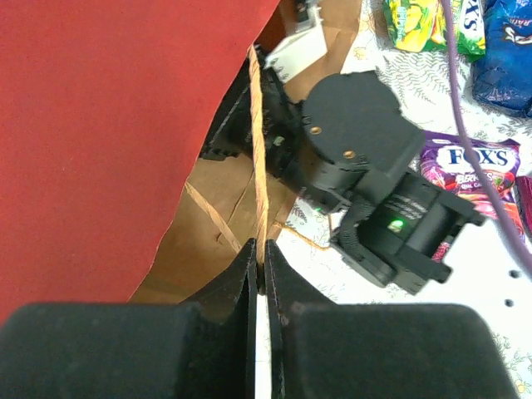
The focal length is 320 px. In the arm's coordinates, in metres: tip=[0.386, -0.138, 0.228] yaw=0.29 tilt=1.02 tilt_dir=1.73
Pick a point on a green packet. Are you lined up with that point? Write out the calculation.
Green packet: at (414, 21)
Going straight down, the gripper lands at: (225, 245)
Gap right in the image ≈ 0.228 m
Gap up in the image ≈ 0.278 m
Image right, in the arm's axes = (cos(yaw), sin(yaw)) = (cos(0.29), sin(0.29)) = (0.958, 0.286)
Image up, in the arm's axes = (-sin(yaw), cos(yaw)) = (-0.286, 0.958)
Move = gap right × image right + gap up × image up = 0.228 × (0.958, 0.286) + 0.278 × (-0.286, 0.958) = (0.139, 0.332) m
New position = tip + move = (0.386, -0.138) + (0.139, 0.332) = (0.525, 0.194) m
Length of the move = √(0.139² + 0.332²) = 0.360 m
Lined up (within 0.02 m)? 0.360 ≥ 0.02, so no
